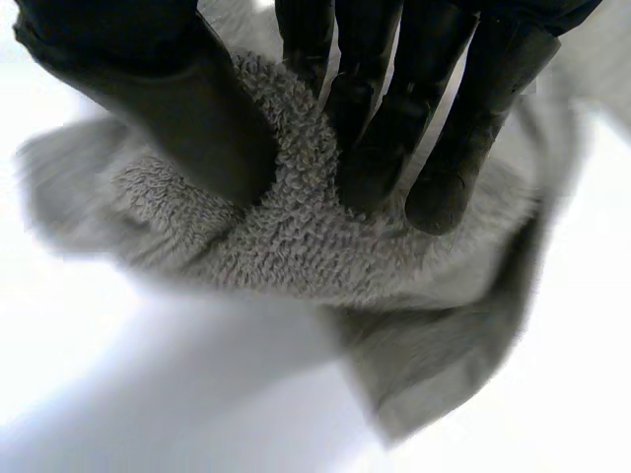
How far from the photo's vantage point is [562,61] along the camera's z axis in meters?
0.602

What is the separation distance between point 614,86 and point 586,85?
0.036 meters

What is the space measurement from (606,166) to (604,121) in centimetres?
11.7

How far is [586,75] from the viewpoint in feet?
1.928

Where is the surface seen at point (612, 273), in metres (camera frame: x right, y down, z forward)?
(0.262, 0.035, 0.335)

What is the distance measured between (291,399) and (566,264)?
25.7 cm

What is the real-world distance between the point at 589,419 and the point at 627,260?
19.4 cm

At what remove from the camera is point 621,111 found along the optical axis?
570 mm

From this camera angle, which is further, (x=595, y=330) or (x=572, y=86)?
(x=572, y=86)

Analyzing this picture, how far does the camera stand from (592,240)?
36.1 cm

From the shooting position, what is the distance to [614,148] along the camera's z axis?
543 millimetres

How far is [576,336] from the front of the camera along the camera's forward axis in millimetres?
273

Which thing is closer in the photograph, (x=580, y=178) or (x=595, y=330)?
(x=595, y=330)

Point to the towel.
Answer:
(297,227)

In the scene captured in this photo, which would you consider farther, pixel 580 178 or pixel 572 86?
pixel 572 86

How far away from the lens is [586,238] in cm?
35.8

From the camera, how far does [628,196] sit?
0.470 metres

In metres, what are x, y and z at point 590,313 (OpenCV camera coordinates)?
(0.212, 0.061, 0.293)
